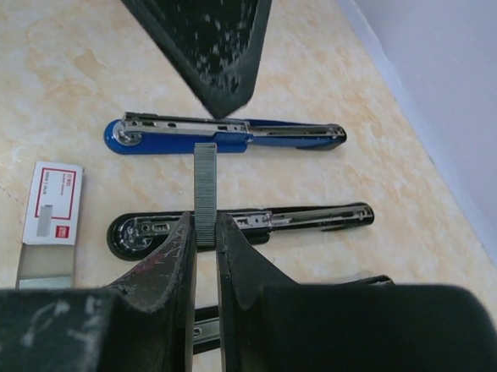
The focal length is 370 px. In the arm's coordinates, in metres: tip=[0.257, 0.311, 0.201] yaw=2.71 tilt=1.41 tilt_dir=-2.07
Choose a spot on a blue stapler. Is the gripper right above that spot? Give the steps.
Blue stapler: at (143, 134)
Where the gripper would land: (117, 301)
Error right in the image ≈ -0.001 m
Error up in the image ≈ 0.152 m
Image right, in the arm's axes = (cos(yaw), sin(yaw)) = (cos(2.71), sin(2.71)) = (-0.908, 0.418)
Image up, in the arm's axes = (-sin(yaw), cos(yaw)) = (-0.418, -0.908)
Move = error right × image right + error up × image up = -0.001 × (-0.908, 0.418) + 0.152 × (-0.418, -0.908) = (-0.063, -0.138) m
Target = tip + move = (0.257, 0.311) + (-0.063, -0.138) = (0.194, 0.173) m
Length of the move = √((-0.063)² + (-0.138)²) = 0.152 m
Lined up (within 0.02 m)? 0.152 ≥ 0.02, so no
